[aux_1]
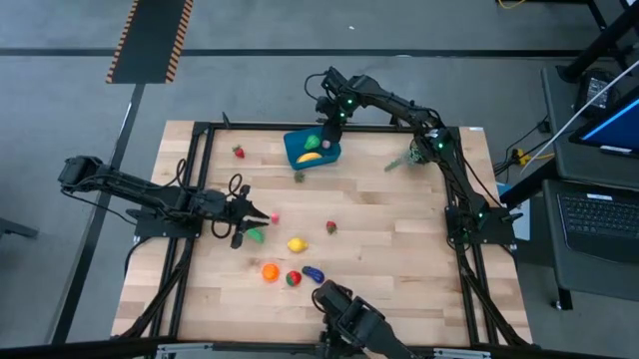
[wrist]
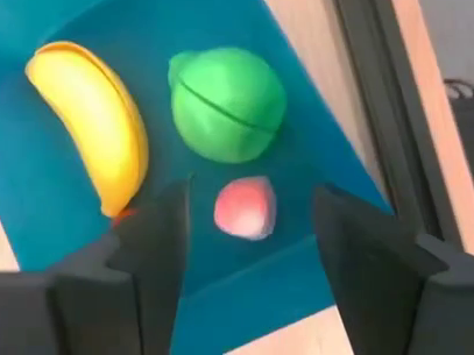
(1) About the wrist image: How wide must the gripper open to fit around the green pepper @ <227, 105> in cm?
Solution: 4.8 cm.
